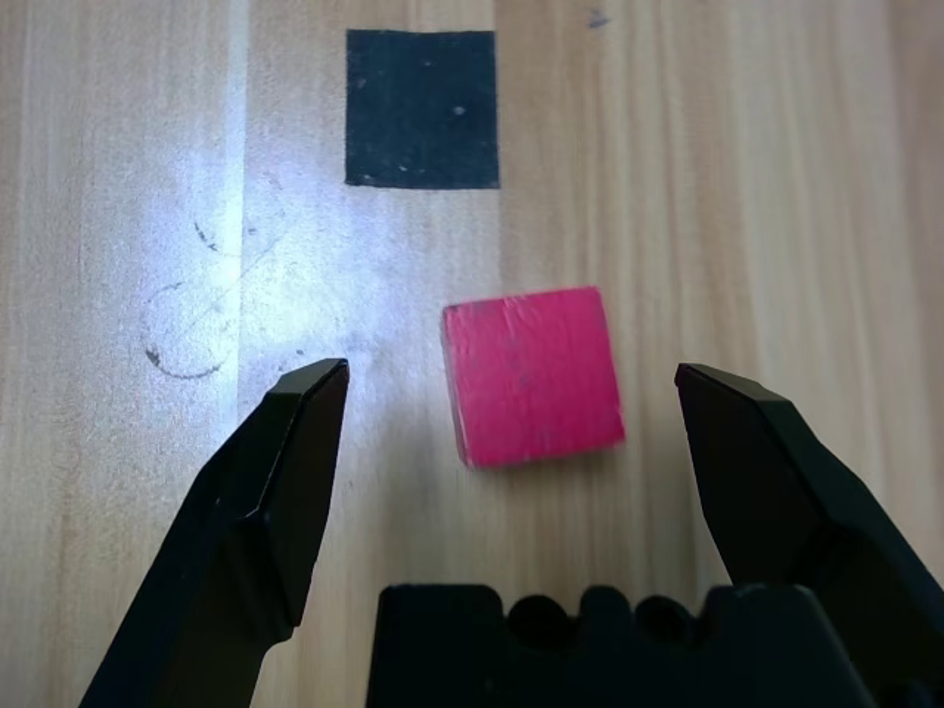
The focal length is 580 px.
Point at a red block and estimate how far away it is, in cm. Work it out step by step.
Position in the image: (534, 376)
Edge pixels: (519, 296), (545, 459)
Apparent size = √((545 - 519)² + (459 - 296)²) = 165 px
Actual size ≈ 4.0 cm
Distance from the camera = focal length · actual size / apparent size = 580 · 4.0 / 165 = 14.1 cm
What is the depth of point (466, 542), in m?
0.17
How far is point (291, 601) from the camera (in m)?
0.09
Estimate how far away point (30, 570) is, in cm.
15.7
